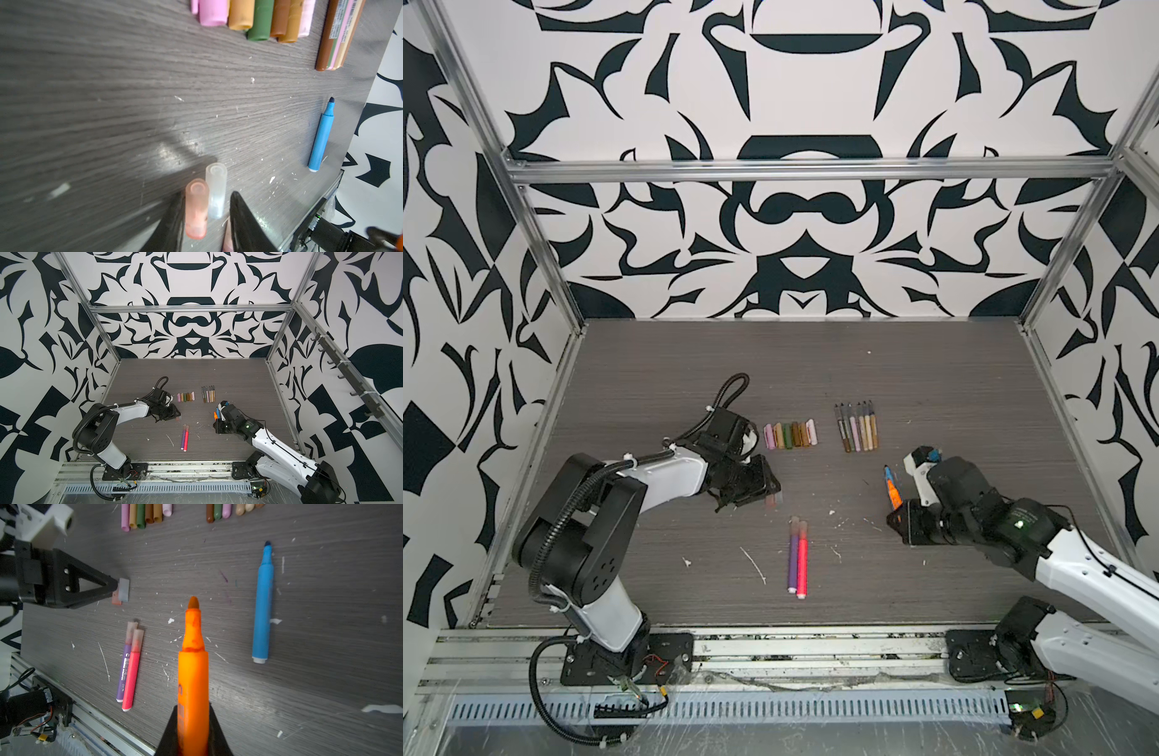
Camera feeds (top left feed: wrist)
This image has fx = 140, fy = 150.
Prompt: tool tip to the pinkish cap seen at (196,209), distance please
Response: 0.7 centimeters

